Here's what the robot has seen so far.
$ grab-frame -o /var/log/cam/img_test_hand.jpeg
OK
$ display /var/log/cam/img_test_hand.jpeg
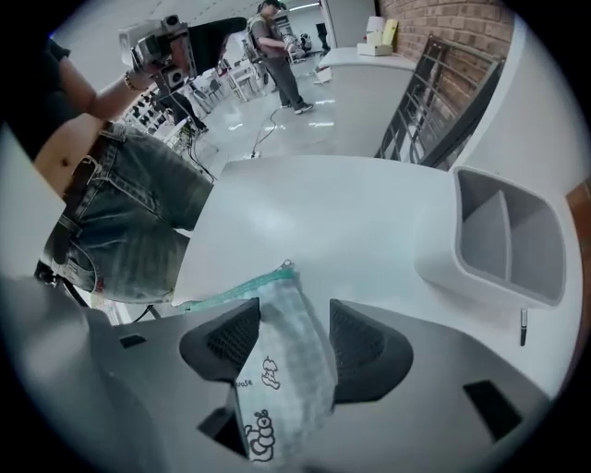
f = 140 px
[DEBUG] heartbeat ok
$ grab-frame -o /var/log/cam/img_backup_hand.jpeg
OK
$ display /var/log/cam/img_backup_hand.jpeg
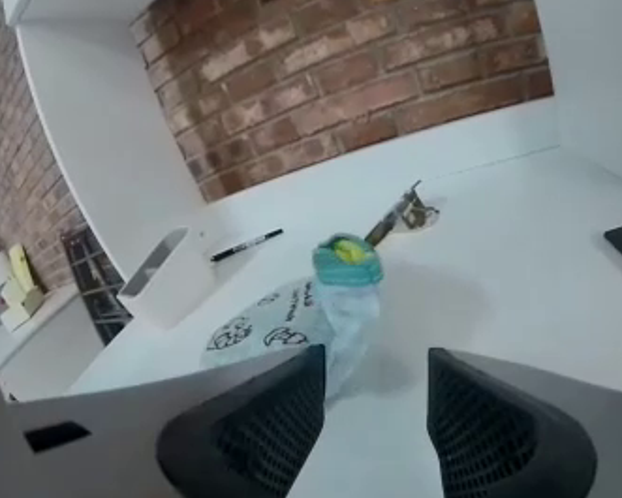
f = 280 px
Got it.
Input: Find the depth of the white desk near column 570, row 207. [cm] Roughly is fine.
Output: The distance between the lens and the white desk near column 570, row 207 is 20 cm.
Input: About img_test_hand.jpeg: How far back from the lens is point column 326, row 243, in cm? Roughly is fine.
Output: Measured from the camera, point column 326, row 243 is 14 cm away.
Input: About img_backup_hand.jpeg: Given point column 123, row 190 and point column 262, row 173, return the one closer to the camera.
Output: Looking at point column 123, row 190 and point column 262, row 173, the camera sits closer to point column 123, row 190.
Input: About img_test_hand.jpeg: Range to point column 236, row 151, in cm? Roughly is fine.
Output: The camera sees point column 236, row 151 at a depth of 155 cm.
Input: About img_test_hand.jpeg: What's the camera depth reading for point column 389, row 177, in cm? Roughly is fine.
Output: Relative to the camera, point column 389, row 177 sits at a depth of 14 cm.
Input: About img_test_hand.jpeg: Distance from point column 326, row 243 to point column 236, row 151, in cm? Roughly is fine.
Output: Between point column 236, row 151 and point column 326, row 243, the distance is 193 cm.
